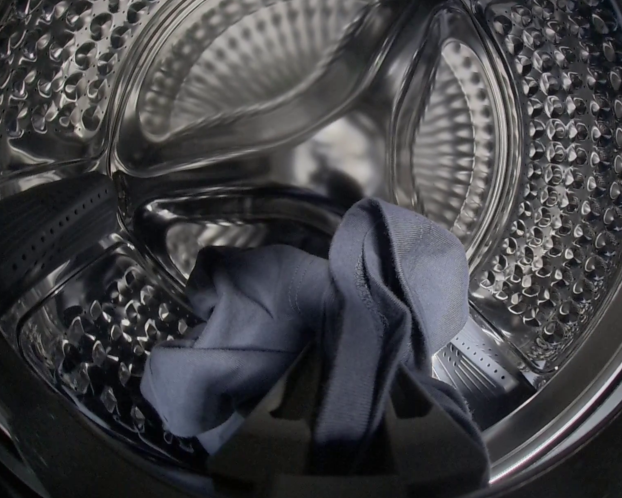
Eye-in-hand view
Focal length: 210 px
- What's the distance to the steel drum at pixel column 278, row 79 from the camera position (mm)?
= 152
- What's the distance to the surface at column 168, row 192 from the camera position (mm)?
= 204
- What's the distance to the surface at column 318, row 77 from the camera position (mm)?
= 146
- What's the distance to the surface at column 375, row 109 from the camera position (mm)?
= 151
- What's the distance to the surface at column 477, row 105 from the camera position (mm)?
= 185
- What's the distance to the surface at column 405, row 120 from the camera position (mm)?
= 158
